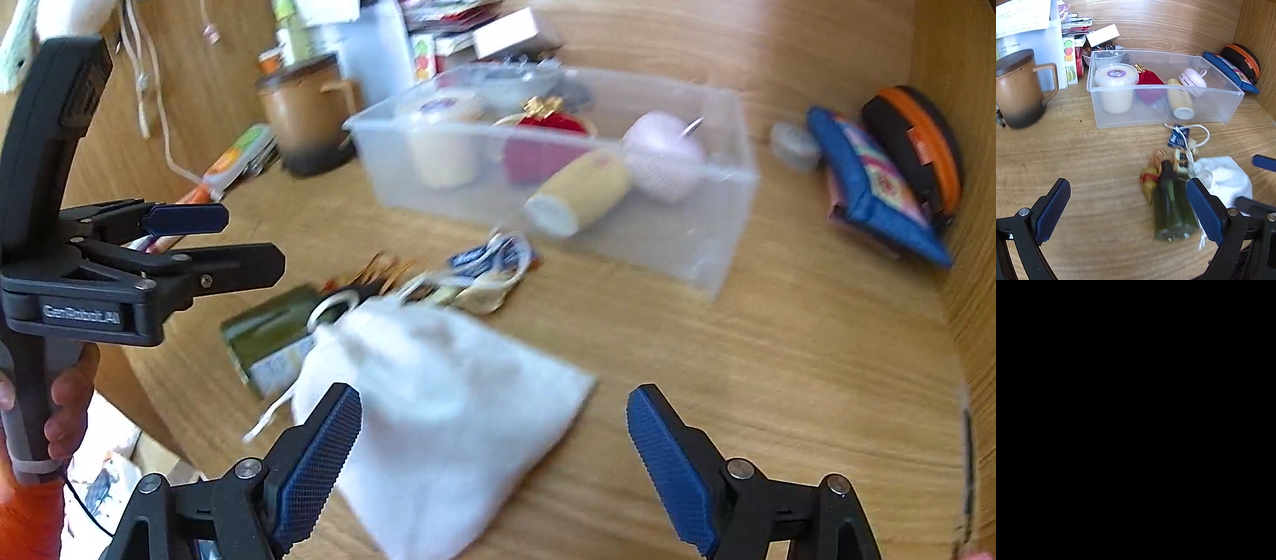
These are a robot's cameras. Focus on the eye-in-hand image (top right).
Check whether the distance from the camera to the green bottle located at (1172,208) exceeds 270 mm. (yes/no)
no

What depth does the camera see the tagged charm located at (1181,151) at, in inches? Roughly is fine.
8 in

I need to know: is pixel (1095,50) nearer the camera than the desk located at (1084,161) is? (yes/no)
no

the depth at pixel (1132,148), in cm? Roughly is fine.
21 cm

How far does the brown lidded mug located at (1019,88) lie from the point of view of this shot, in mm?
166 mm

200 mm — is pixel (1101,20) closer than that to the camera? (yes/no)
no

